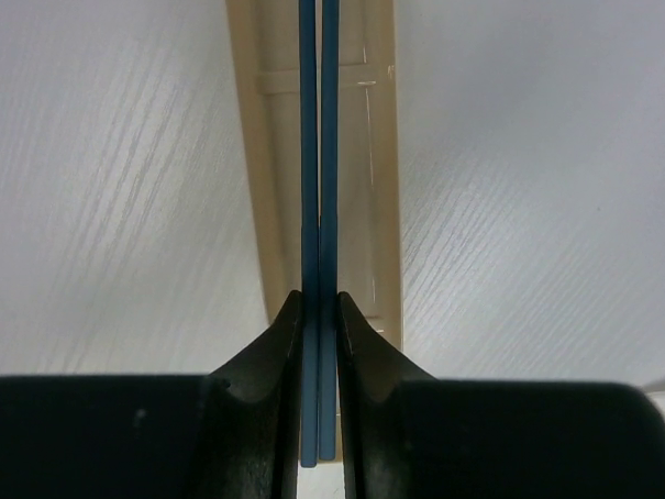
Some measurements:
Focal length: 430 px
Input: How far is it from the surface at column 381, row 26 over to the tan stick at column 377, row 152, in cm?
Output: 4.0 centimeters
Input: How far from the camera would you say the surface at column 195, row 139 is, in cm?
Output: 15.1 centimeters
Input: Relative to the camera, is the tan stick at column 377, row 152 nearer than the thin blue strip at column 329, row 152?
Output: No
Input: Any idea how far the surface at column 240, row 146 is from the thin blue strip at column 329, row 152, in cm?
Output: 3.7 centimeters
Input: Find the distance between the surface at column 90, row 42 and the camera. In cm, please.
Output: 13.9 centimeters
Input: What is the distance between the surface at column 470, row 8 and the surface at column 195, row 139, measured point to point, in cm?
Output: 10.2 centimeters
